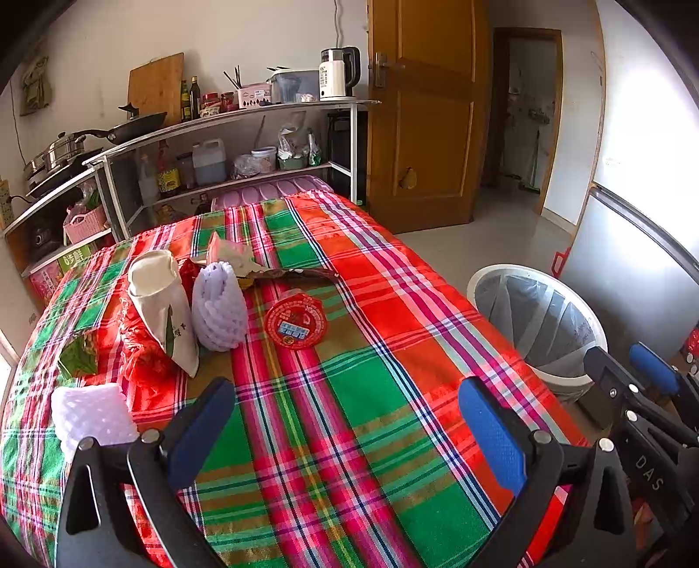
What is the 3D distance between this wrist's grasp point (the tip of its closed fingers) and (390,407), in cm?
6.0

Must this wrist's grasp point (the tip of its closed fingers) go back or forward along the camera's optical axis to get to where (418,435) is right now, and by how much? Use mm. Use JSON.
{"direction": "forward", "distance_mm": 20}

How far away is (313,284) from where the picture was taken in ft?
0.87

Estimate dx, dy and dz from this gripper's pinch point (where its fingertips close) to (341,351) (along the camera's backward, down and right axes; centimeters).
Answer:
(-7.4, 0.4, -0.3)

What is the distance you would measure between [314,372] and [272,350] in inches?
1.60

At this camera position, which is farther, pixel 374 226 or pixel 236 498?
pixel 374 226

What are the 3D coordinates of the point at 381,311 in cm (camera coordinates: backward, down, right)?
(-23.7, 0.9, 3.2)

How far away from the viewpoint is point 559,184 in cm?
168.0

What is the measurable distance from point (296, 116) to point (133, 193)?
0.83 metres

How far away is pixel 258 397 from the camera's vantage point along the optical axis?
0.17m

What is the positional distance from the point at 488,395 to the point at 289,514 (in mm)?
121

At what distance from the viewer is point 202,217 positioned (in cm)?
40.7

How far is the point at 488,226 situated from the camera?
1.64 metres

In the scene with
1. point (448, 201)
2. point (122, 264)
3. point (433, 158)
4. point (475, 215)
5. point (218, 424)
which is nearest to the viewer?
point (218, 424)

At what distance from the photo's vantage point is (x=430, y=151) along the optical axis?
120.9 centimetres

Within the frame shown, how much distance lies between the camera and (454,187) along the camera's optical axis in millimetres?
1402

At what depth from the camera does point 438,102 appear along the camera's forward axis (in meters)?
1.03

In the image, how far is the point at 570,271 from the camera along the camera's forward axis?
59.4cm

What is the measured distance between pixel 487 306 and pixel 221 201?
1.12m

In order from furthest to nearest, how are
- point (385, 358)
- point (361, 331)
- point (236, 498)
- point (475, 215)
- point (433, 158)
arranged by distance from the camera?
point (475, 215)
point (433, 158)
point (361, 331)
point (385, 358)
point (236, 498)

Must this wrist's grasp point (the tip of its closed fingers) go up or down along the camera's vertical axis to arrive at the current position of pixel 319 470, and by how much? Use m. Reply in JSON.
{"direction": "down", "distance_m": 0.065}

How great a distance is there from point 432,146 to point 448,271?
2.195ft

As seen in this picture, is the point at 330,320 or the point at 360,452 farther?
the point at 330,320

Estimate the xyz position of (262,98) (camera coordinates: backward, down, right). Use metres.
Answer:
(-0.843, -0.840, -0.343)

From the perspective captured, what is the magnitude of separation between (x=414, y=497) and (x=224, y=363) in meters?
0.17

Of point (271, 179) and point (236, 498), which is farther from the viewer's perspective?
point (271, 179)

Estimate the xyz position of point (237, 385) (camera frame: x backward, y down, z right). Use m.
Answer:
(-0.178, 0.062, -0.079)
